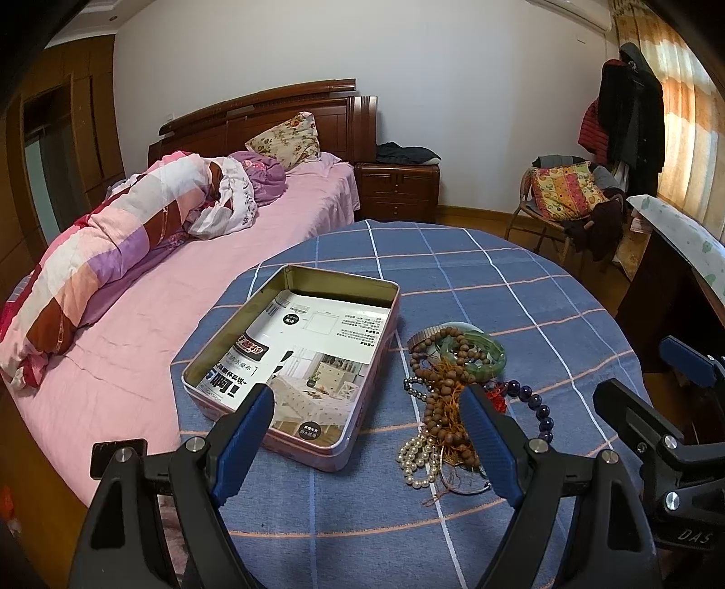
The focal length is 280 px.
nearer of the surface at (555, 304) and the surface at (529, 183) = The surface at (555, 304).
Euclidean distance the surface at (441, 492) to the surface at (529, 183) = 1638 mm.
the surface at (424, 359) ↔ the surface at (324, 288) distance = 151 mm.
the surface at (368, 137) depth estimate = 1565 mm.
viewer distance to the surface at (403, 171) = 1566 mm.
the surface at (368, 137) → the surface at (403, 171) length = 344 mm.
